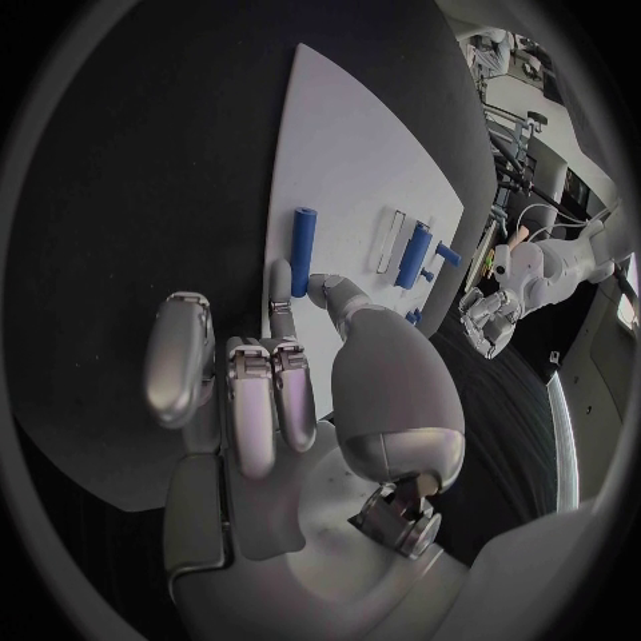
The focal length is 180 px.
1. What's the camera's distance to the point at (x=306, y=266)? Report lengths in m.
0.120 m.
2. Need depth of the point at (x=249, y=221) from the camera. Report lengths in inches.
4.0 in.
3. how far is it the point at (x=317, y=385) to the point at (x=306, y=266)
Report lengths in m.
0.167 m.
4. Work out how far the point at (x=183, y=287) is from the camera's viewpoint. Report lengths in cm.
9.5 cm.
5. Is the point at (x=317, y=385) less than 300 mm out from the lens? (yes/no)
Yes.
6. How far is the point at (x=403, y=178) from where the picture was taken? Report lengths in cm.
14.6 cm.
